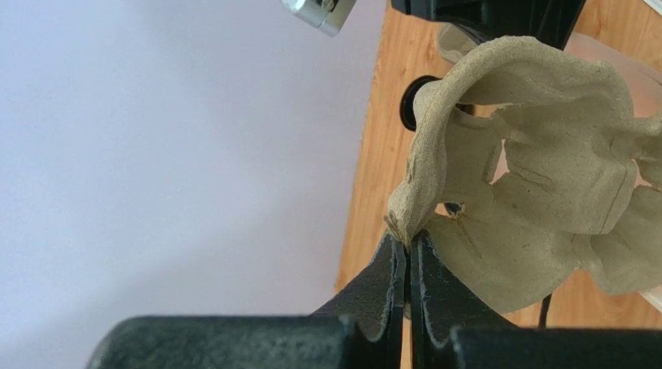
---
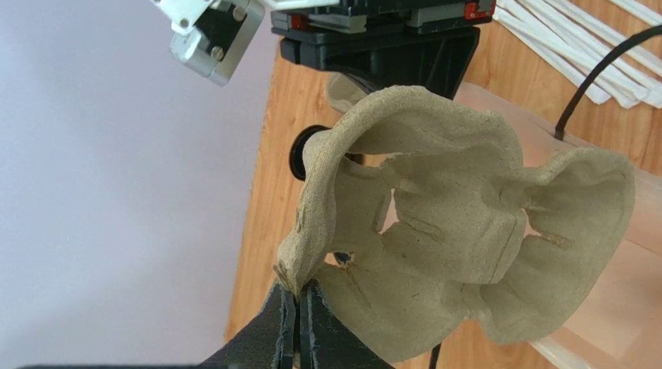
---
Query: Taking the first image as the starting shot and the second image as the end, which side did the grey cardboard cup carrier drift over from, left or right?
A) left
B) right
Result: B
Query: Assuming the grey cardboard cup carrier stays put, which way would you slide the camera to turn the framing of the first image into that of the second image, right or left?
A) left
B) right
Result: B
